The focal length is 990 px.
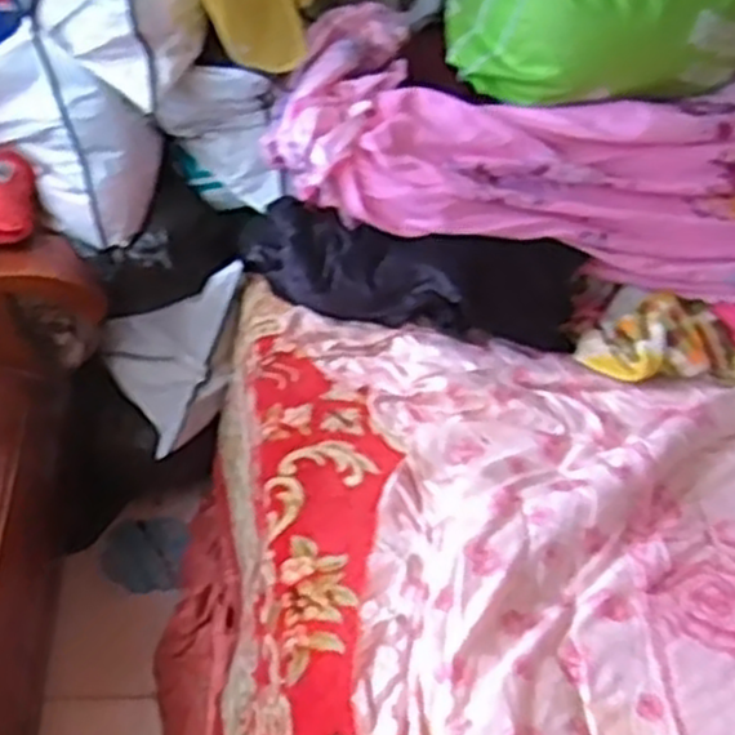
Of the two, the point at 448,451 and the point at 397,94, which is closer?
the point at 448,451

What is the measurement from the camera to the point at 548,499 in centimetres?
120.8

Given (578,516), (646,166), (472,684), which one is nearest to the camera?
(472,684)

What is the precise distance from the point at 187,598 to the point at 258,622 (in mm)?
411

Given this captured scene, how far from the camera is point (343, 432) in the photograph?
1320 millimetres

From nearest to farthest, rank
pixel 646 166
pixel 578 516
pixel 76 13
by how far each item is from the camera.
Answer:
pixel 578 516
pixel 76 13
pixel 646 166

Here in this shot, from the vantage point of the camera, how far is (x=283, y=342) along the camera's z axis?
57.24 inches

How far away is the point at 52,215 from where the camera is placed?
1472mm

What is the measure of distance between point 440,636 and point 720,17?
1.003 m

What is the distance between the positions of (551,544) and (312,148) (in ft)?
2.050

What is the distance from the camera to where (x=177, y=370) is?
160.0 cm

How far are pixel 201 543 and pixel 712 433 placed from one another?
0.818 metres

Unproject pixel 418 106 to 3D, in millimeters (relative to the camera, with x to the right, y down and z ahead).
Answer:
(70, -375, 1423)

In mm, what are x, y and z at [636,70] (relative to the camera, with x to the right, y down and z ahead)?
(398, -446, 1518)

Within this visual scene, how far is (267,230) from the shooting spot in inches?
58.93

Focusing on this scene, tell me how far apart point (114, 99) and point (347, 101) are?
34.1cm

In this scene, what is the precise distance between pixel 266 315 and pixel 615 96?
2.048ft

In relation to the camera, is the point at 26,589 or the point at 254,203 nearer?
the point at 26,589

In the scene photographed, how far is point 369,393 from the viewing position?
1.375 meters

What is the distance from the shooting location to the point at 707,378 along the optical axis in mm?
1483

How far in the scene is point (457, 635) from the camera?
3.491 feet

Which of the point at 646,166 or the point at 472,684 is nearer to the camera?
the point at 472,684

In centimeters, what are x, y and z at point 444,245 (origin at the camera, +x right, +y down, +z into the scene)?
(10.6, -17.4, 141.8)
